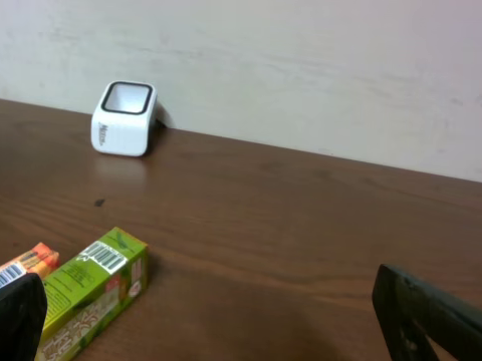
Prompt: Hey, is the barcode seen at <10, 271> within 35 cm of your fingertips right now?
a. Yes
b. No
Response: a. Yes

Prompt: how far from the green box seen at <95, 285> are the gripper tips right now
a. 33.0 cm
b. 7.4 cm
c. 15.6 cm
d. 69.9 cm
Response: c. 15.6 cm

Prompt: how far the orange packet seen at <37, 261> from gripper fingers
a. 10.3 cm
b. 19.4 cm
Response: b. 19.4 cm

